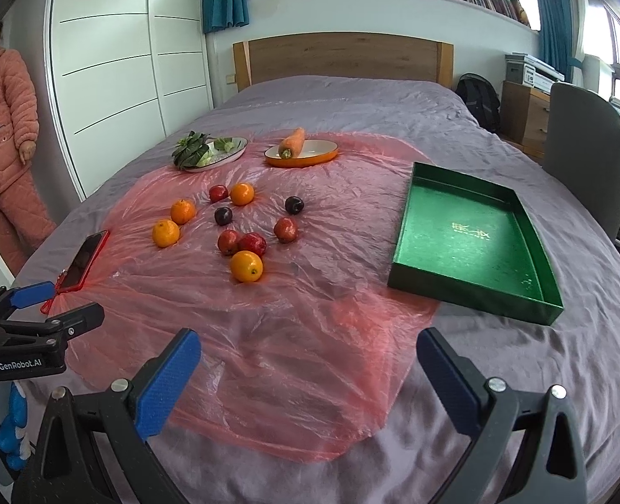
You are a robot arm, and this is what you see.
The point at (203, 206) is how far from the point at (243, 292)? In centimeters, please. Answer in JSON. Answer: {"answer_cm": 23.5}
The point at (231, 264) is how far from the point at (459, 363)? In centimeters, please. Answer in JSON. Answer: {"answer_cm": 26.0}
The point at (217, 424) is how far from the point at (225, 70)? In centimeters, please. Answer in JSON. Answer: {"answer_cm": 220.7}
